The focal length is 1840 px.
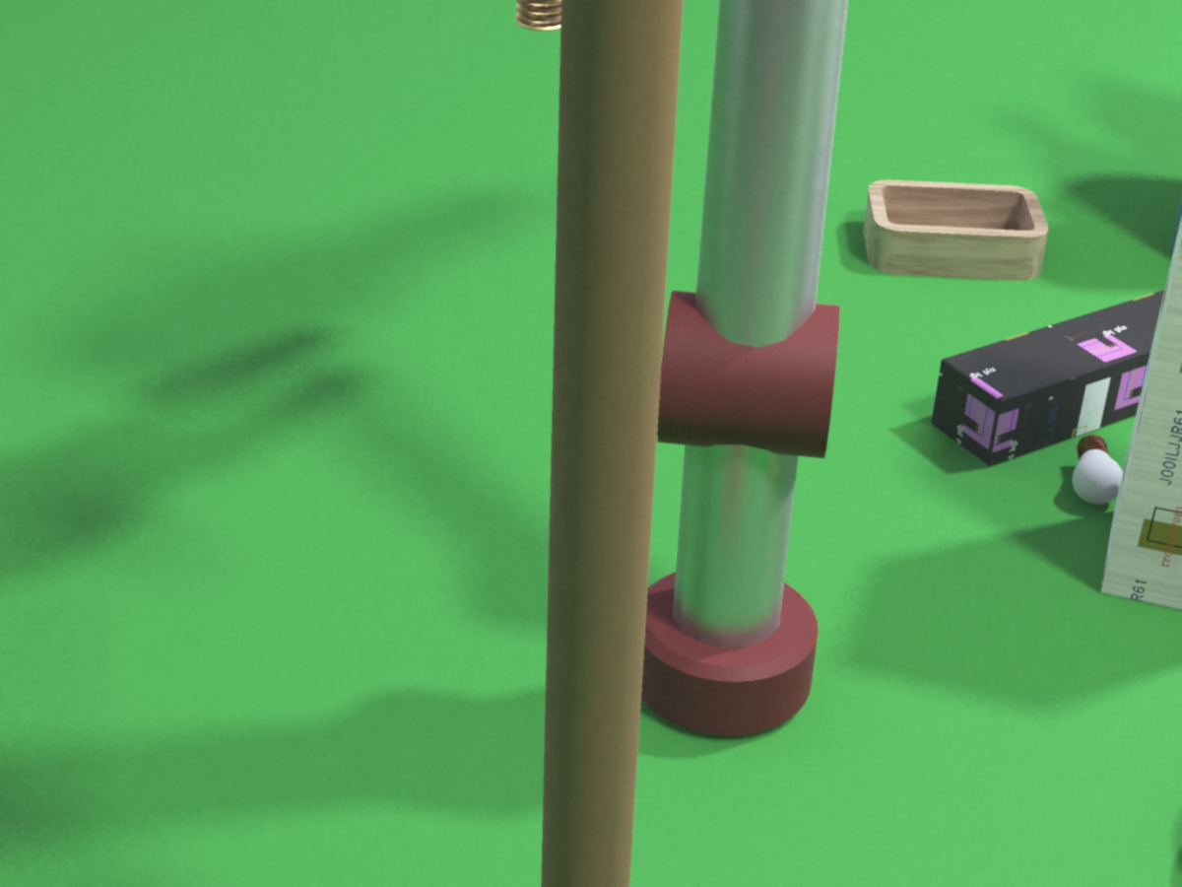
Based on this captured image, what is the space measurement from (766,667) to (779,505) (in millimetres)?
67

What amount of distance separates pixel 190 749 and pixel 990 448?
0.399 m

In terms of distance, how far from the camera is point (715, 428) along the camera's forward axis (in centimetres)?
64.6

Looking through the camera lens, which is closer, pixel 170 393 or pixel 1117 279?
pixel 170 393

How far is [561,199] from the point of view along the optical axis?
1.233 feet

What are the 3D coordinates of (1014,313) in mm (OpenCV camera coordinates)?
(230, -71, 1005)

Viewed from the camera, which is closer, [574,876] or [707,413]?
[574,876]

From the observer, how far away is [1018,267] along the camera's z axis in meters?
1.032

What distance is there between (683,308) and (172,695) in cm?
25.7

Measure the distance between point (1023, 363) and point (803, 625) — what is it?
0.236 metres

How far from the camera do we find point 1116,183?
3.768 feet

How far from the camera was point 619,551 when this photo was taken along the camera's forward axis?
0.417m

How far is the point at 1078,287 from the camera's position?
1033 millimetres

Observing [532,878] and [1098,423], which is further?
[1098,423]

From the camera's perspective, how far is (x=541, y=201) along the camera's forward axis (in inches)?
43.40

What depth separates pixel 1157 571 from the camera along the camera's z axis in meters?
0.783

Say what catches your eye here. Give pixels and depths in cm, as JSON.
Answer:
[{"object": "tray", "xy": [954, 243], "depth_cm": 102.6}]

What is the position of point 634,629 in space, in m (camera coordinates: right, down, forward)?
(0.010, 0.044, 0.434)
